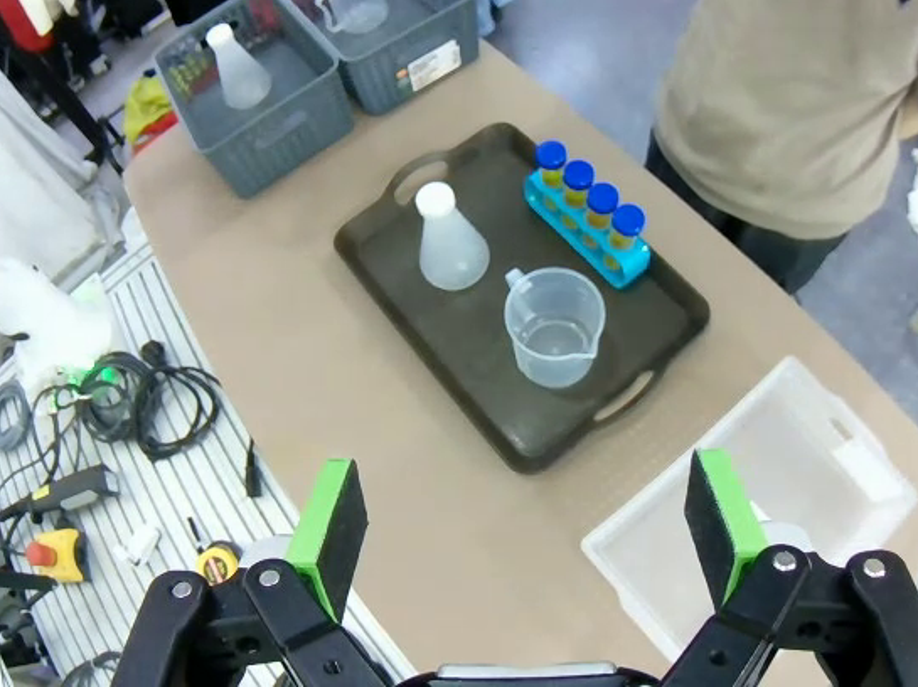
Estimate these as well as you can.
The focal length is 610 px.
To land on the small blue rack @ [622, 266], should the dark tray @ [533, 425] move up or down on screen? Up
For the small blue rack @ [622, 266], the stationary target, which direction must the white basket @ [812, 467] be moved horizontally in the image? Left
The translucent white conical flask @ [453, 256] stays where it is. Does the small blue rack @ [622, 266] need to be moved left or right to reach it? Left
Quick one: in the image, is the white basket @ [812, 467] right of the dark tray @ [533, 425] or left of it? Right
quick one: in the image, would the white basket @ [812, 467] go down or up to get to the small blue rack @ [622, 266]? Up
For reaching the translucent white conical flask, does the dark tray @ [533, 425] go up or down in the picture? Up
